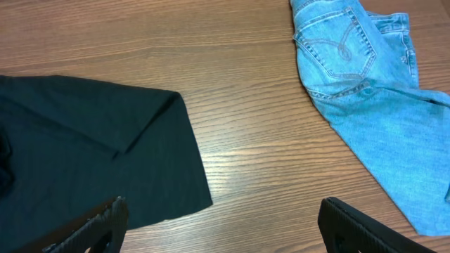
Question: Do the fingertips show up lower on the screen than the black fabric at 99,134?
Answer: Yes.

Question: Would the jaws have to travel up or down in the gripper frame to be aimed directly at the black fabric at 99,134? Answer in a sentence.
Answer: In the end effector's frame, the vertical direction toward the black fabric at 99,134 is down.

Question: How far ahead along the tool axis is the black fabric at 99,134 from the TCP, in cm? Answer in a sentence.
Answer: Along the gripper's pointing direction, the black fabric at 99,134 lies ahead of the fingertips by 27.6 cm.

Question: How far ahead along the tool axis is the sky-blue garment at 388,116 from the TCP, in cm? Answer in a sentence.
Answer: Along the gripper's pointing direction, the sky-blue garment at 388,116 lies ahead of the fingertips by 29.1 cm.

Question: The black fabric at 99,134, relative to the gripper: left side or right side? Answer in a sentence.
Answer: In this image, the black fabric at 99,134 sits on the gripper's left.

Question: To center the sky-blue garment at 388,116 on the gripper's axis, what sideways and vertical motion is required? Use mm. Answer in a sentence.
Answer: To center the sky-blue garment at 388,116 on the tool axis, the gripper moves 283 mm to the right and 76 mm down.

